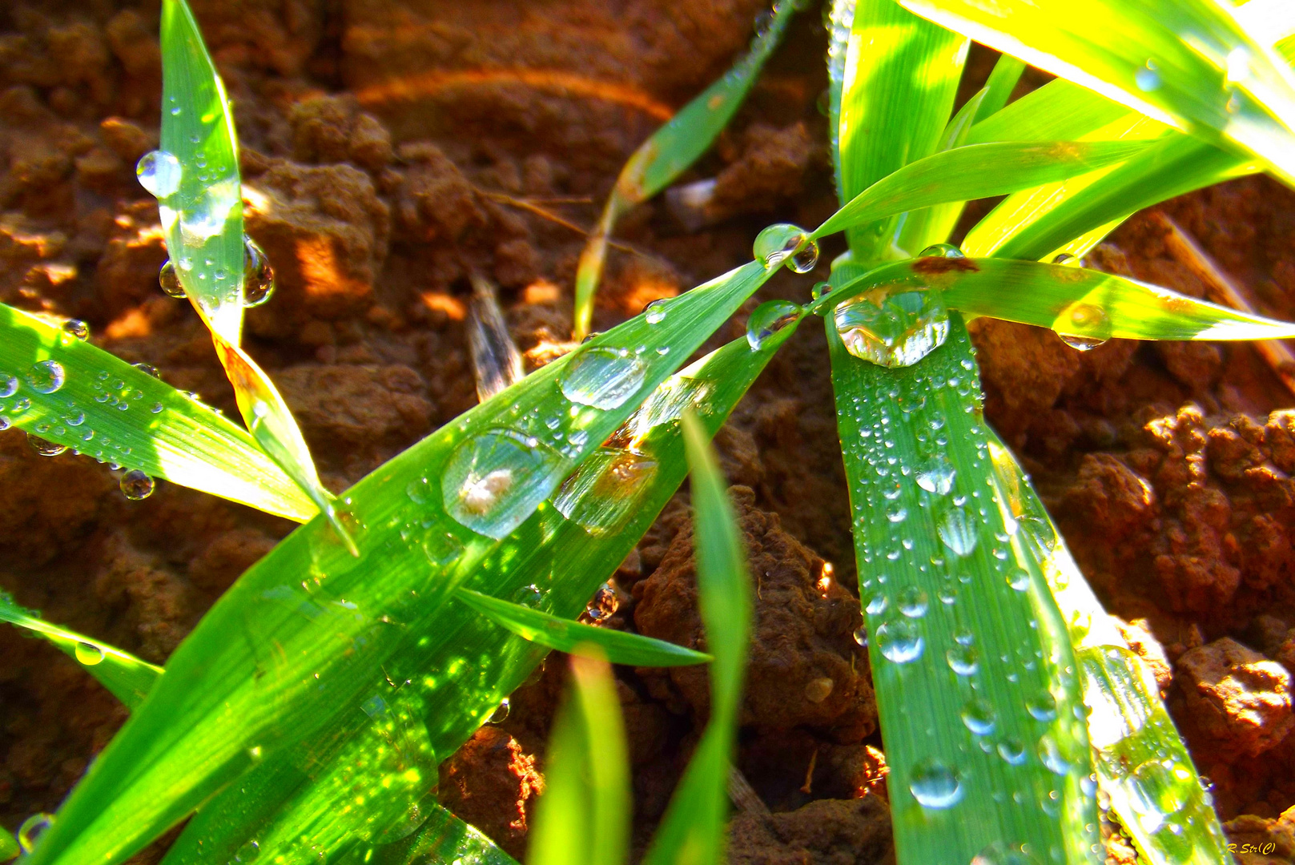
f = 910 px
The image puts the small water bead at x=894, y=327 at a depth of 46 mm.
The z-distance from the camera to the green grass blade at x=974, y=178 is 44 mm.
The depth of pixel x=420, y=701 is 39 mm.
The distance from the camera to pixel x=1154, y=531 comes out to 57 mm.
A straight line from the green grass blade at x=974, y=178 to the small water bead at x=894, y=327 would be 8 mm long.
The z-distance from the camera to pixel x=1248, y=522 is 57 mm.
